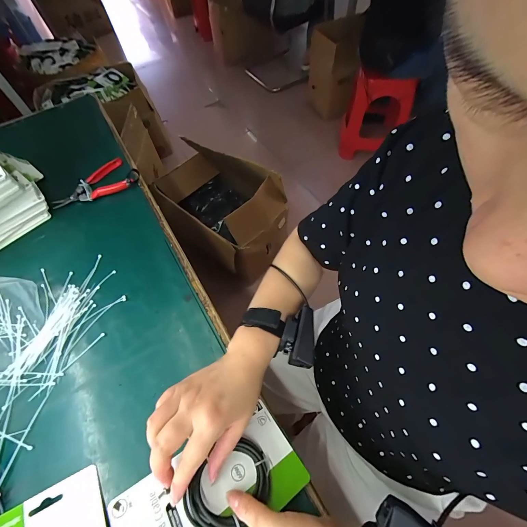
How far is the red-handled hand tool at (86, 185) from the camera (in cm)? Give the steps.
Edge pixels: (51, 204), (122, 163)
Real size across the view ≈ 17.2 cm
Size in the image = √((122 − 51)² + (204 − 163)²) = 82 px
Focal length ≈ 270 px
Depth = focal length × real size / size in the image = 270 × 17.2 / 82 = 56.6 cm
